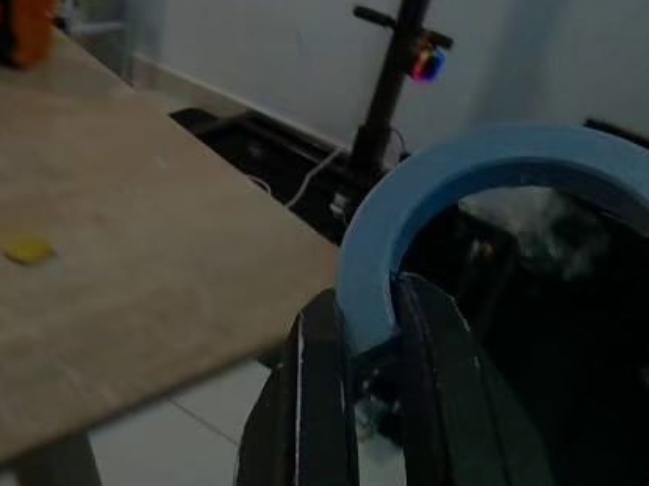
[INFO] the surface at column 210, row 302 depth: 28.9 centimetres
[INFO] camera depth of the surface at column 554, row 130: 11.3 centimetres
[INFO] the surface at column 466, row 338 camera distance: 8.6 centimetres
